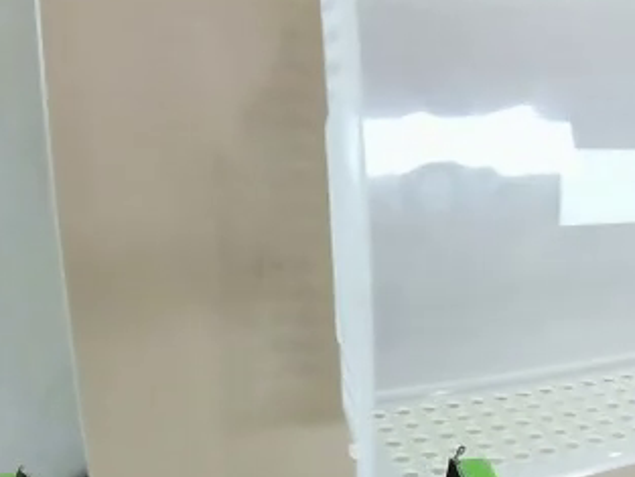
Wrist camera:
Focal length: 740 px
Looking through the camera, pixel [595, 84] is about 32.3 cm away.
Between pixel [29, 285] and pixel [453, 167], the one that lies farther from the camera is pixel [29, 285].
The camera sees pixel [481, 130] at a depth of 31.6 cm.
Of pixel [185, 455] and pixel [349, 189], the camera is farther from pixel [185, 455].
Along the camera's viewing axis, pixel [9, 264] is 111.0 cm out.
